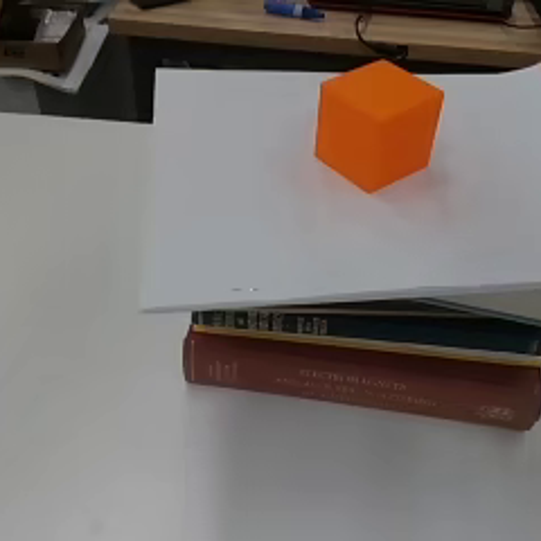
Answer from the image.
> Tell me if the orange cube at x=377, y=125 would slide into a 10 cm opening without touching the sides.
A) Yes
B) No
A
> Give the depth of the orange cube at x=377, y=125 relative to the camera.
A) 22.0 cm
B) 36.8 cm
B
